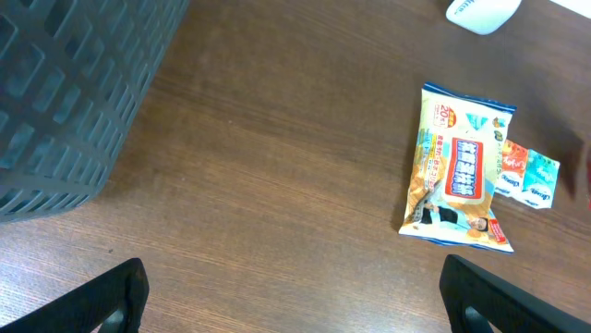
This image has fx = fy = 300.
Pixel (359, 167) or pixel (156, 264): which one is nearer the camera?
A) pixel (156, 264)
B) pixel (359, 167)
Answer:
A
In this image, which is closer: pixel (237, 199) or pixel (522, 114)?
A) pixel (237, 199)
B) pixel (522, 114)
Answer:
A
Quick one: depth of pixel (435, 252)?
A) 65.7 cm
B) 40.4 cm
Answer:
B
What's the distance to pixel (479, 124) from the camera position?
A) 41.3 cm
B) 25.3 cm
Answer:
A
